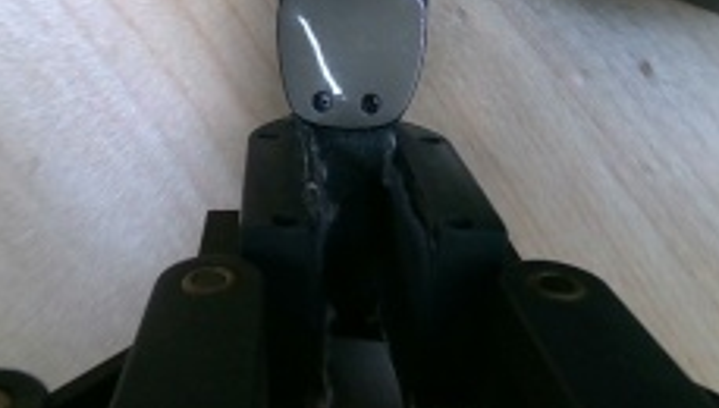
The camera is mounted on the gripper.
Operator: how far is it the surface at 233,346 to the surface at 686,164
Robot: 9.1 centimeters
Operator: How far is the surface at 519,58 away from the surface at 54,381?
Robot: 9.8 centimeters
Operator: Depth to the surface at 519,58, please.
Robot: 11.3 centimeters
